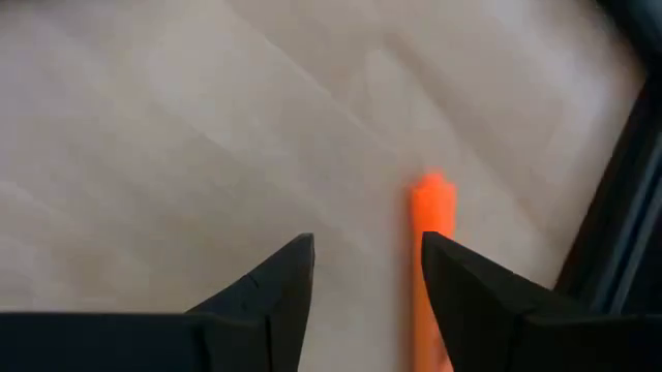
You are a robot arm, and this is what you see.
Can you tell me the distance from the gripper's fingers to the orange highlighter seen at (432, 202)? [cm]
4.9
